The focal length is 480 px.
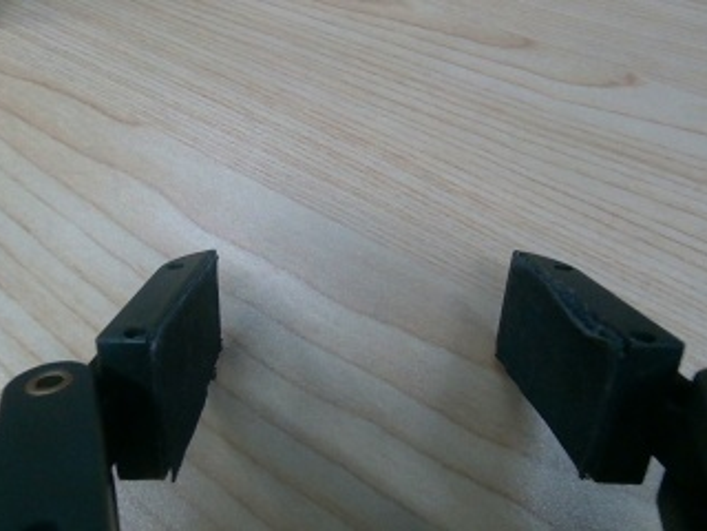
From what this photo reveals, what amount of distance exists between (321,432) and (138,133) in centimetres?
10.0

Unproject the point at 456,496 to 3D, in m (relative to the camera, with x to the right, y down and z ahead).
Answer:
(0.020, 0.045, 0.095)

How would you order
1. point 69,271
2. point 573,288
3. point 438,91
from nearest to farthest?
point 573,288 → point 69,271 → point 438,91

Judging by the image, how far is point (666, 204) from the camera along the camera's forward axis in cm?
13.2

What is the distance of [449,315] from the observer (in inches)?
4.46

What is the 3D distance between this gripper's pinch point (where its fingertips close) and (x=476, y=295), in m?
0.030

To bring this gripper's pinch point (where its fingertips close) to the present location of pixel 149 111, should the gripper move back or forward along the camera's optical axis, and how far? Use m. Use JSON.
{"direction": "forward", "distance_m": 0.028}

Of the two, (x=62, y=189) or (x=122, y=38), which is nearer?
(x=62, y=189)

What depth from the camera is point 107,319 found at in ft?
0.355

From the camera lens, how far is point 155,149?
0.133 meters

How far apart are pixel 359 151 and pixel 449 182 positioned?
2.7cm

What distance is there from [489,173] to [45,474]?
12.1cm

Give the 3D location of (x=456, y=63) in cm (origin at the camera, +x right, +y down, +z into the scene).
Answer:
(3.2, -6.5, 15.6)

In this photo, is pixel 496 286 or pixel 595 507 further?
pixel 496 286

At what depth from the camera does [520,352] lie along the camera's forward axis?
3.47 inches

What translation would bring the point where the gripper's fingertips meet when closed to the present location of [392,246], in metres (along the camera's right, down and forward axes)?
(0.010, -0.011, 0.009)

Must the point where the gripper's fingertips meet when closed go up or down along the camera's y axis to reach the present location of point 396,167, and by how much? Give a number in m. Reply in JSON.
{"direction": "up", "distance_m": 0.034}

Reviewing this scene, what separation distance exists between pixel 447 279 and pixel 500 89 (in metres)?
0.070

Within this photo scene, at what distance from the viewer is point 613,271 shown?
121 mm

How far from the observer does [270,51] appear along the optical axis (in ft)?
0.512

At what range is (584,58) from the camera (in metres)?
0.160

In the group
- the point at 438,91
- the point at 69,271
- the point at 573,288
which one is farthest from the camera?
the point at 438,91

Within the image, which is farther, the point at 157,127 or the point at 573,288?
the point at 157,127

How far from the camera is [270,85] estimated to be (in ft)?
0.487

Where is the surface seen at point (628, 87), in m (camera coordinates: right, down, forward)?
(0.084, -0.055, 0.154)

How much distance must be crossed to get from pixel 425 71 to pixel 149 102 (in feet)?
0.285

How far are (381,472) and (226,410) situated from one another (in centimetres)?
3.4
